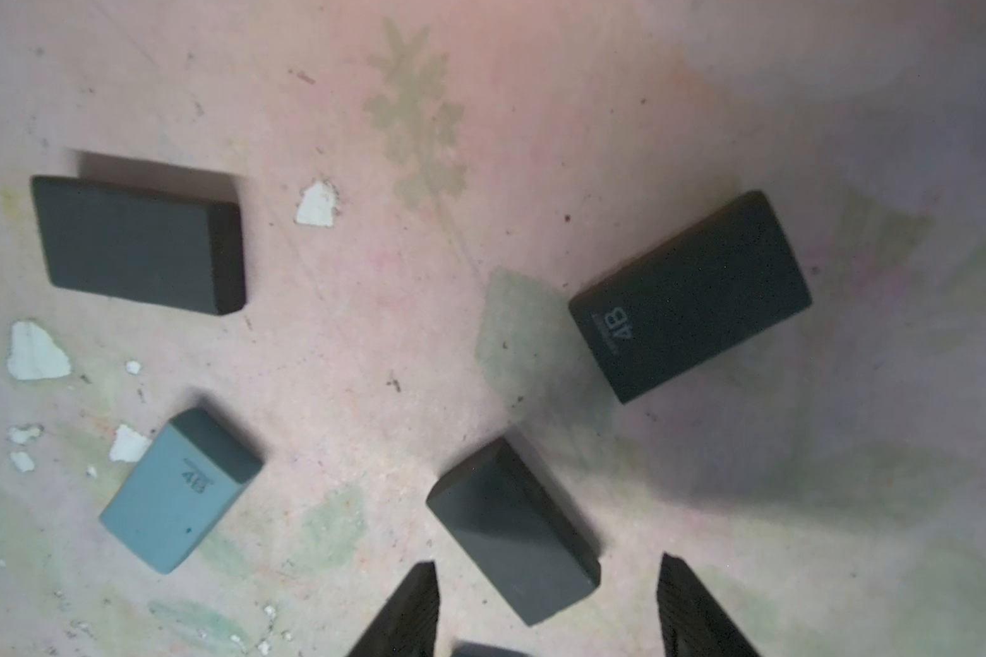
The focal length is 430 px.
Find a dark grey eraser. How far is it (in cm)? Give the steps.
Location: (513, 539)
Opposite edges: (478, 566), (557, 501)
Apparent span = sqrt((557 - 478)^2 + (566 - 501)^2) = 102 px
True span ≈ 2.6 cm
Distance = focal length * true span / apparent span = 430 * 2.6 / 102 = 11.0 cm
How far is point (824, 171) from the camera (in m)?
0.088
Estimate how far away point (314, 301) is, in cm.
10.9
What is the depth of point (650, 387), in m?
0.096
